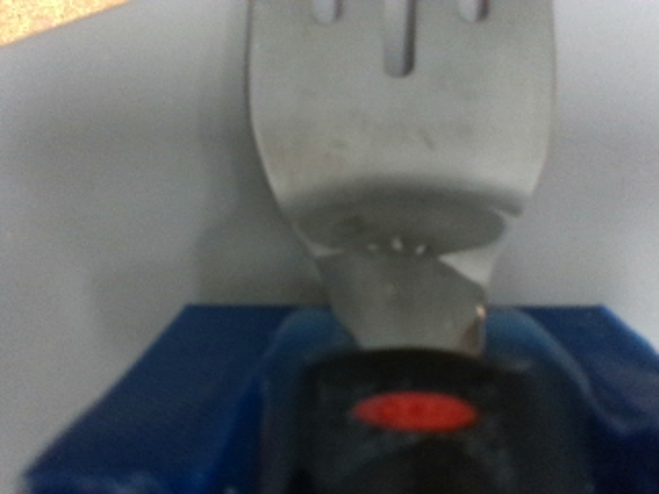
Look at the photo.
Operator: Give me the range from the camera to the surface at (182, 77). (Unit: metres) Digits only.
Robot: 0.093
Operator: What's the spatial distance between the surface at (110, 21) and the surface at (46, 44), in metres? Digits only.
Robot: 0.010
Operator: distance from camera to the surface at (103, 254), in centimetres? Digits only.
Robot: 9.1
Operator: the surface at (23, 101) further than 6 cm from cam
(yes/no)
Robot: Yes
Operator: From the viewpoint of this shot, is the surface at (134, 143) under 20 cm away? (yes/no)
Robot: Yes
